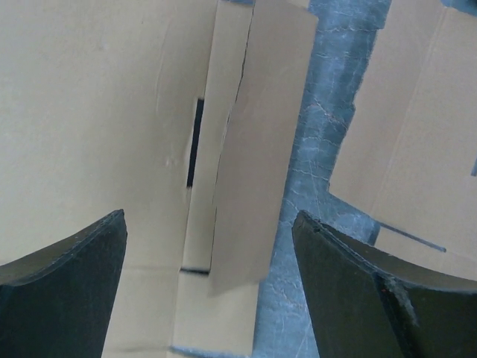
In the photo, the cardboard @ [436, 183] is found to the right of the gripper.
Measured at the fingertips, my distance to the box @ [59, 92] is 6.5 in.
